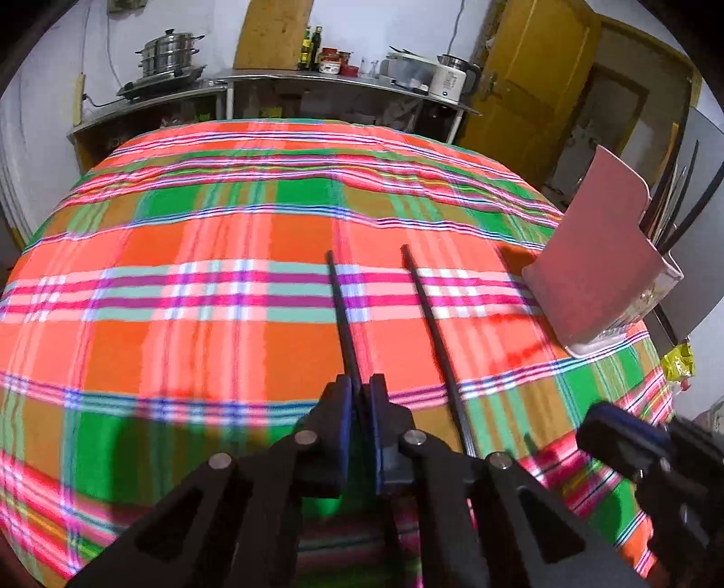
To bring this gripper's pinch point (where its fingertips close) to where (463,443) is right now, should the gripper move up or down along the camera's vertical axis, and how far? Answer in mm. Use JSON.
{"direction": "down", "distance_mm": 30}

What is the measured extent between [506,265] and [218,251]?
8.74 inches

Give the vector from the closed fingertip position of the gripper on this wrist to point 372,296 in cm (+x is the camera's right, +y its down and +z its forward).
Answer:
(0.9, -4.3, 2.9)

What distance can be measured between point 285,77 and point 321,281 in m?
1.005

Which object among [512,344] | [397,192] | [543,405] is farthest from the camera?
[397,192]

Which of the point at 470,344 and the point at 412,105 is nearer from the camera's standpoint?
the point at 470,344

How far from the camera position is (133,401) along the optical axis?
0.306ft

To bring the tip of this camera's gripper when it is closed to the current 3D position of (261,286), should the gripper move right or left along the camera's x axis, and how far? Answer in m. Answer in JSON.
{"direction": "left", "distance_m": 0.052}

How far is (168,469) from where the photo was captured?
8.3 cm

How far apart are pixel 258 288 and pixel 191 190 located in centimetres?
12.6

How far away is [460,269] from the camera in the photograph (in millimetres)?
193

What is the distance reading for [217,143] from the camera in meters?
0.269

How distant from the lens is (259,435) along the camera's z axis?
0.104 m

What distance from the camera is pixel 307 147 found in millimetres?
293

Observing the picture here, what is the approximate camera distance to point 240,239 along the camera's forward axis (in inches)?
6.37

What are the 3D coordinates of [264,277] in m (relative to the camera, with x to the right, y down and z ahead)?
(-0.053, -0.019, 0.150)

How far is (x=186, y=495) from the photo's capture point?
0.162 ft

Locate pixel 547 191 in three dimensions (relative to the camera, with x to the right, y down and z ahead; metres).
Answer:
(2.299, -1.451, 2.574)

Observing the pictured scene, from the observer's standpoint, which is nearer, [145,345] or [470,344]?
[145,345]

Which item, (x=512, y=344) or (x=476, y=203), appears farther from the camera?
(x=476, y=203)

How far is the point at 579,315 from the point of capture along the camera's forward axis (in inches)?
6.29

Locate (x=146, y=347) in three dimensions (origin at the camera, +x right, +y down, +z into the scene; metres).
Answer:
(-0.105, 0.018, 0.109)

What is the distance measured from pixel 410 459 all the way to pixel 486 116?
5.211 ft

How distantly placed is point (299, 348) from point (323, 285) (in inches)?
1.63

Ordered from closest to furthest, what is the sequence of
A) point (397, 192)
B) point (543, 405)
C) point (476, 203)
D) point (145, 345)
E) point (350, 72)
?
1. point (145, 345)
2. point (543, 405)
3. point (397, 192)
4. point (476, 203)
5. point (350, 72)

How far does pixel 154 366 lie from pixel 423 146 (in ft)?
1.502

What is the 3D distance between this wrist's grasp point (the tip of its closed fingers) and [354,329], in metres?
0.029
